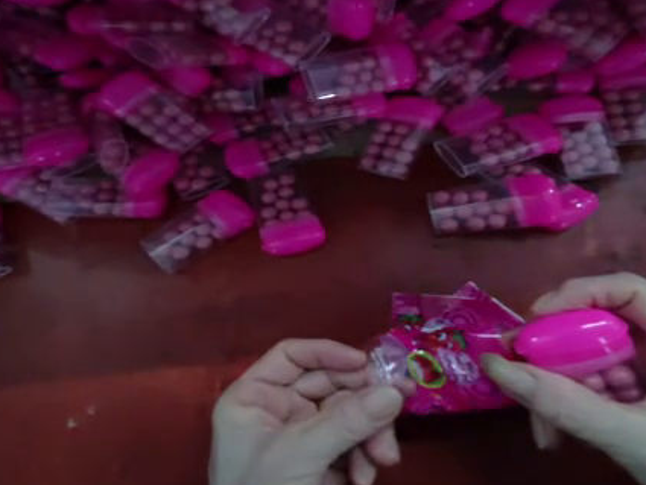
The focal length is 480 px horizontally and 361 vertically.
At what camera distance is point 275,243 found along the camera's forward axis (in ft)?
0.974

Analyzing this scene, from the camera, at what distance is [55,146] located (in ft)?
0.926

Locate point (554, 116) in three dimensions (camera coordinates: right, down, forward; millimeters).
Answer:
(145, -106, 286)

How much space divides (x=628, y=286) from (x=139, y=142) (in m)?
0.276

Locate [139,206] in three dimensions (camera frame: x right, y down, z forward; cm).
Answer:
(-11.7, -3.2, 30.5)

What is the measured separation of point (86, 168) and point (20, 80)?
0.307 feet

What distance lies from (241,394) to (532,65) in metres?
0.279

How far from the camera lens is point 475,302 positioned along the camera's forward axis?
0.283 metres

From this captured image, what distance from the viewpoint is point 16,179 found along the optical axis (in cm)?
31.2

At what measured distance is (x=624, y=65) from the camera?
26.9 cm

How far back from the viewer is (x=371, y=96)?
280mm

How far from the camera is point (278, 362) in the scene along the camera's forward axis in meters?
0.240

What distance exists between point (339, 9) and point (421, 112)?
9.5 centimetres

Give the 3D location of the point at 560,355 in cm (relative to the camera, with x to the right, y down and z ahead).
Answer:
(8.7, 5.3, 19.0)

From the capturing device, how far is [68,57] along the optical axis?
0.910 feet

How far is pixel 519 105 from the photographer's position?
11.41 inches
